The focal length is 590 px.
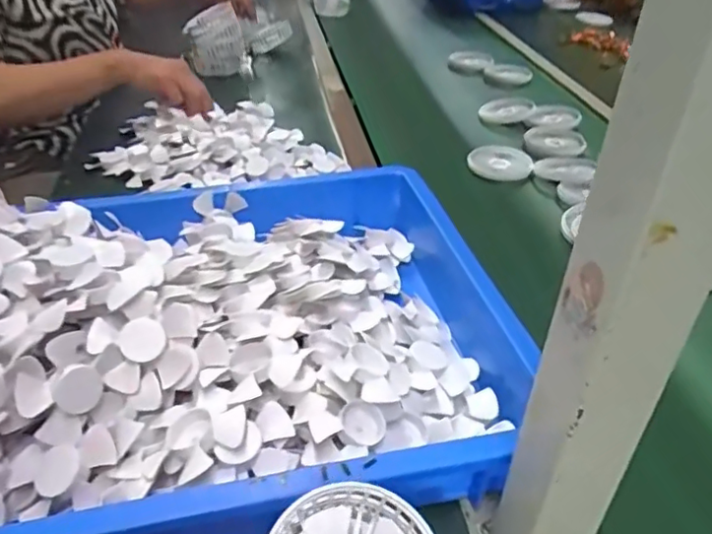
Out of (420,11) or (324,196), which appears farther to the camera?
(420,11)

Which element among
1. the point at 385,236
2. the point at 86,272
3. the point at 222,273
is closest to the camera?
the point at 86,272

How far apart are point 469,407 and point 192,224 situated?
13.00 inches

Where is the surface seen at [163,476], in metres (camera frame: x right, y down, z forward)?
(-0.125, 0.136, 0.381)

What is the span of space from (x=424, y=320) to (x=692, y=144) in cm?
34.4

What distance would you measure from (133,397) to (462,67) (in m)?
0.937

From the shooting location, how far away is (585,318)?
0.822 ft

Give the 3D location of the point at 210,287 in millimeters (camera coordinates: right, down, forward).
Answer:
(-123, 17, 495)

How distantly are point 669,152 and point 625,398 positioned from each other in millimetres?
116

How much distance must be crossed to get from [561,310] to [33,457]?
1.119 feet

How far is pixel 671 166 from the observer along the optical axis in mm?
197

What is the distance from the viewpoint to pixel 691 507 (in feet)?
1.253

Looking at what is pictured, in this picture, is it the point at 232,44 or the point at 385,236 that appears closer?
the point at 385,236

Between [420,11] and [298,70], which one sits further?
[420,11]

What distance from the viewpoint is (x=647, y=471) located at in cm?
39.1

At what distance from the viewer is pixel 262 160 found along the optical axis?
2.536 feet

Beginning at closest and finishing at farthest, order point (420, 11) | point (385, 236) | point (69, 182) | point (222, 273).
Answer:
point (222, 273)
point (385, 236)
point (69, 182)
point (420, 11)

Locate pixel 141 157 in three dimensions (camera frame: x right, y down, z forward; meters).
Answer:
(-0.289, -0.147, 0.786)

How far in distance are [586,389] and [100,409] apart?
30.8cm

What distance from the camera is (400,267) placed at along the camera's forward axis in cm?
61.7

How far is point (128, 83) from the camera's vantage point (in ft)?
2.753

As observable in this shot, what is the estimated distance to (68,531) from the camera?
320 millimetres

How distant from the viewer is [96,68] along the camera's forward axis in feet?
2.634
